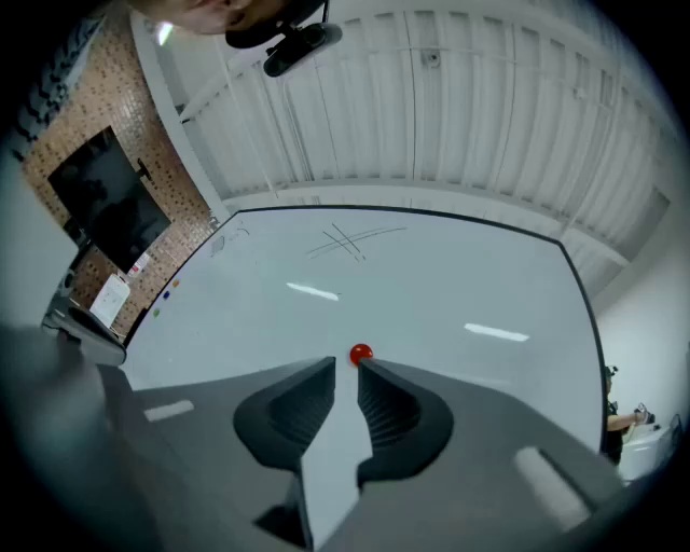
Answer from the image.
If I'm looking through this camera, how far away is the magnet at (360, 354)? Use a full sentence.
The camera is separated from the magnet at (360, 354) by 20 cm.
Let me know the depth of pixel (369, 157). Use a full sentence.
Pixel (369, 157) is at a depth of 142 cm.
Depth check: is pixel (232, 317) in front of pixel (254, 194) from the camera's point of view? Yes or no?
Yes
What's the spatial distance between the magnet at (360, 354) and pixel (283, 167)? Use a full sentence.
The direct distance between the magnet at (360, 354) and pixel (283, 167) works out to 228 cm.
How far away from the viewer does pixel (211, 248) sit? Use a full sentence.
Pixel (211, 248) sits 50 cm from the camera.
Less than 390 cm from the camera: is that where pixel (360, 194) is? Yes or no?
Yes
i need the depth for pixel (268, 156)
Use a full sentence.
In camera coordinates, pixel (268, 156) has a depth of 168 cm.
